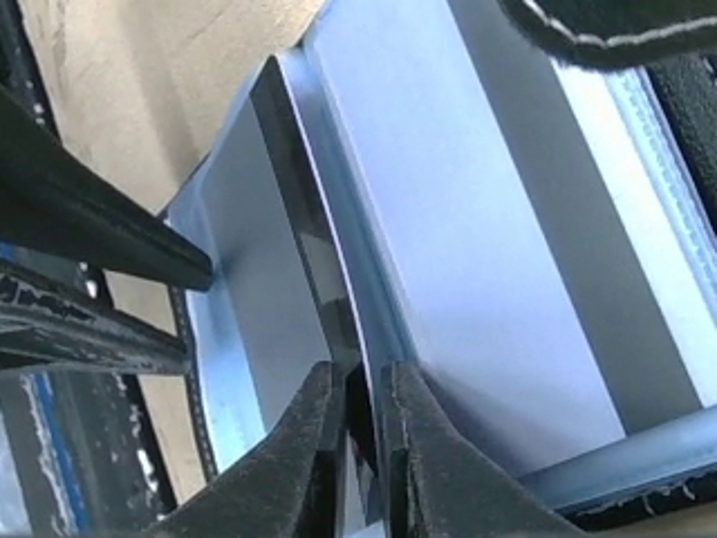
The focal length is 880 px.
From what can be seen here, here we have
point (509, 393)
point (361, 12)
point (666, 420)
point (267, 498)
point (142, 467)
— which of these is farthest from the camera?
point (142, 467)

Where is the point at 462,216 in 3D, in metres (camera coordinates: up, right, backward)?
(0.008, 0.016, -0.135)

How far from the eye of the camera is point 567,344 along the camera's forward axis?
12.0 cm

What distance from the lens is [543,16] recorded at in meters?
0.083

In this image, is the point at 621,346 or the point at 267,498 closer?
the point at 267,498

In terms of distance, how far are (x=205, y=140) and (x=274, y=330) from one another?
0.202 ft

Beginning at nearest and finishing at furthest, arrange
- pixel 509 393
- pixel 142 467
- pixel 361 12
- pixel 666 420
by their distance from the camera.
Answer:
pixel 666 420, pixel 509 393, pixel 361 12, pixel 142 467

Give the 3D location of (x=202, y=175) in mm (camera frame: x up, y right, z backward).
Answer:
(21, -35, -202)

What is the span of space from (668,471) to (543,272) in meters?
0.031

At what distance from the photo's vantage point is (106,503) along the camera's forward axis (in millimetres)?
284

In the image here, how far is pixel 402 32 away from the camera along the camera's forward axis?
0.143 m

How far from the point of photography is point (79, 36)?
0.890ft

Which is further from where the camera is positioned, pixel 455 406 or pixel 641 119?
pixel 455 406

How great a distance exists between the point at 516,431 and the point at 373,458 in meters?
0.032

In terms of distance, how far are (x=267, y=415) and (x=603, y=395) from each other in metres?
0.085

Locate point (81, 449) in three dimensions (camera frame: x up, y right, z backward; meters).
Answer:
(-0.061, -0.093, -0.296)

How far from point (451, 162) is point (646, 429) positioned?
0.163 ft

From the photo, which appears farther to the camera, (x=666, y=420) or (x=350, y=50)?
(x=350, y=50)

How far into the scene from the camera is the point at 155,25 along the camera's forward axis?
230 millimetres

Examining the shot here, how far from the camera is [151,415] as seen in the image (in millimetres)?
259

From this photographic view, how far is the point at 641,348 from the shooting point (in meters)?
0.111

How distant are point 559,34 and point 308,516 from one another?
0.051 metres

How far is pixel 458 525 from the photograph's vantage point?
0.257ft
